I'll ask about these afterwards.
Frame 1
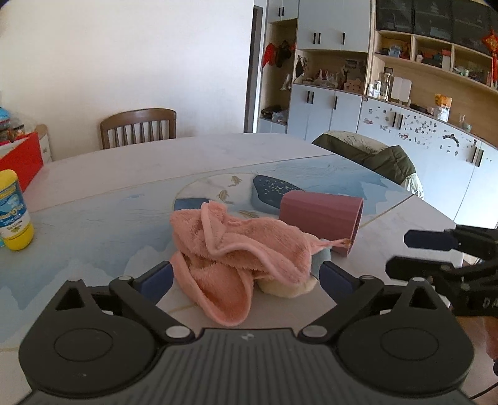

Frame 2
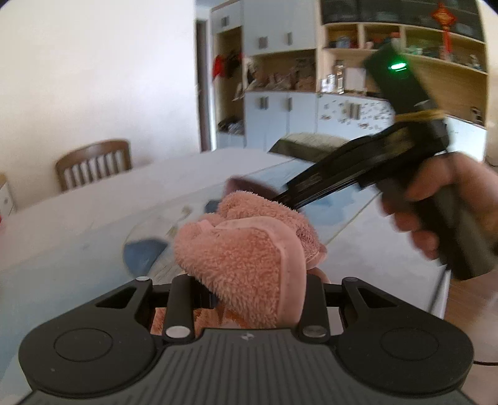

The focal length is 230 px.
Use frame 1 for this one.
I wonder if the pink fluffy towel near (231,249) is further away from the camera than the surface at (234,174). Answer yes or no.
no
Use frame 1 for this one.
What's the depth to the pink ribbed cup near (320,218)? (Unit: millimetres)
267 mm
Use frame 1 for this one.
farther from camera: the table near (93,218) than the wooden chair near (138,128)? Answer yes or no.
no
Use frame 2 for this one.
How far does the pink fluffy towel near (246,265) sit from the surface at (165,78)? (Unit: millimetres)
1470 mm
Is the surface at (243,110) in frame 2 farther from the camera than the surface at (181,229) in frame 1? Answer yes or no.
yes
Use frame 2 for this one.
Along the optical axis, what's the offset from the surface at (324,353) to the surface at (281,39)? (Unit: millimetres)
1883 mm
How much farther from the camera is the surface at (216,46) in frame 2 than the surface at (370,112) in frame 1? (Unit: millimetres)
864 mm
